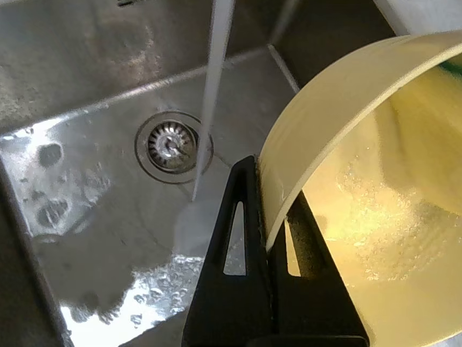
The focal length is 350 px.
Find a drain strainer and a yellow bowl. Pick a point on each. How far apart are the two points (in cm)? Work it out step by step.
Drain strainer: at (166, 143), depth ≈ 53.8 cm
Yellow bowl: at (436, 267), depth ≈ 16.3 cm
Gap across the image ≈ 21.4 cm
Depth gap = 53.8 - 16.3 = 37.5 cm
Straight-line distance = √(gap across the image² + depth gap²) = √(21.4² + 37.5²) = 43.2 cm
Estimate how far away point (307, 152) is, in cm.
9.9
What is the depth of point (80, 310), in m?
0.459
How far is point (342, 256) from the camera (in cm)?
17.3
